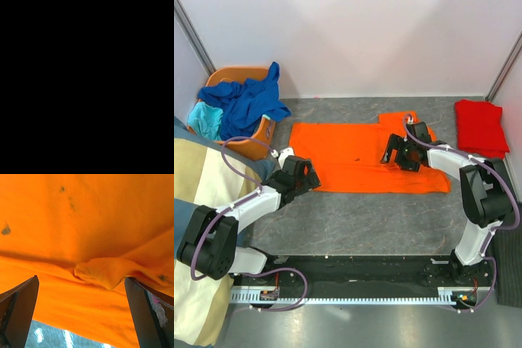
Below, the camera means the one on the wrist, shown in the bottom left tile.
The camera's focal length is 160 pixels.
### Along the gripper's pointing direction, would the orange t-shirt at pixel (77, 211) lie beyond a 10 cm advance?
nope

